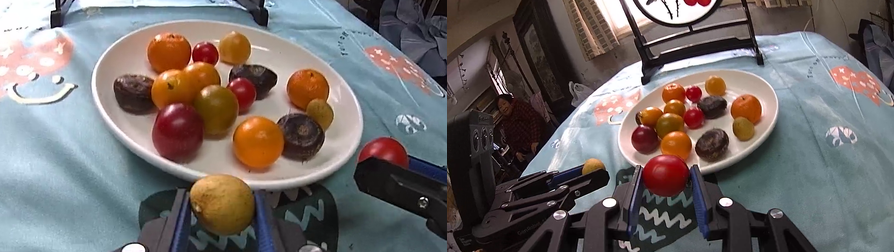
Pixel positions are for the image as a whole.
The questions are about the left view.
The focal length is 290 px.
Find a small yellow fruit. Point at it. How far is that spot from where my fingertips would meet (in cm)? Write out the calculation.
Where the fingertips would meet: at (220, 199), depth ≈ 13.1 cm
Small yellow fruit: at (223, 204), depth ≈ 10.8 cm
Forward = object depth - fingertip depth = 10.8 - 13.1 = -2.3 cm
Right of the fingertips ≈ 0.1 cm
Down from the fingertips ≈ -0.4 cm
Straight-line distance = sqrt(forward^2 + right^2 + down^2) = sqrt((-2.3)^2 + 0.1^2 + (-0.4)^2) = 2.3 cm
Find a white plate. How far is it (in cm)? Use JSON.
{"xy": [348, 126], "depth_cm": 25.5}
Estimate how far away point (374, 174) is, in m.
0.122
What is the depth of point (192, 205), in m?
0.114
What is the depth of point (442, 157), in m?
0.268
